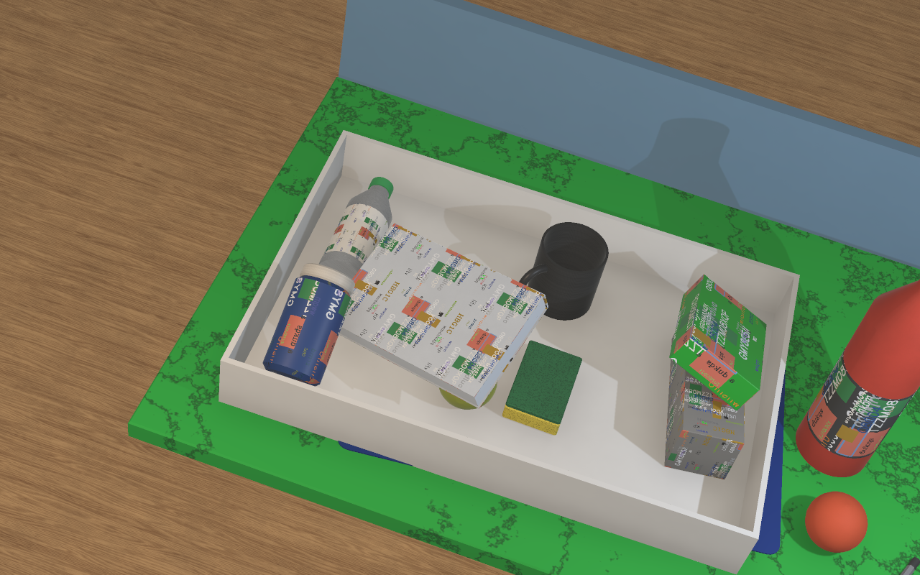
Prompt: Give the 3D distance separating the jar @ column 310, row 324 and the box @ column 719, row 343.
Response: Around 0.45m.

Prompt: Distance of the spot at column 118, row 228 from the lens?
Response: Around 2.64m.

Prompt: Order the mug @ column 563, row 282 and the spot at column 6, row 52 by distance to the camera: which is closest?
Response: The mug @ column 563, row 282.

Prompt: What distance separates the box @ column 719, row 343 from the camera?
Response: Around 1.51m.

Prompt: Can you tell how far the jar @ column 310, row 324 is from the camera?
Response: Around 1.48m.

